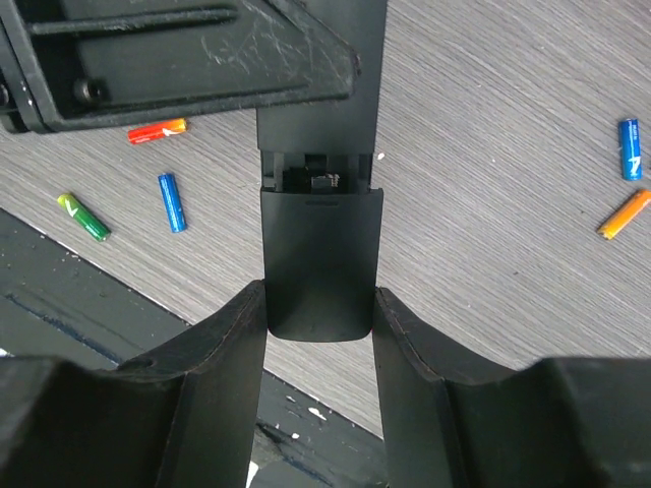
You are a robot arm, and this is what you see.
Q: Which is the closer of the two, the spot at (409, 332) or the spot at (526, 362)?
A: spot at (409, 332)
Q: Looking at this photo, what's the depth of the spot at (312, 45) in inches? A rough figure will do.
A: 4
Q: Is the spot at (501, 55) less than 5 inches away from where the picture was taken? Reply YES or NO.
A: NO
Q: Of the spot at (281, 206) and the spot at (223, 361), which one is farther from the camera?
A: spot at (281, 206)
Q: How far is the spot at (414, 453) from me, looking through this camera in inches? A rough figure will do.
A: 3
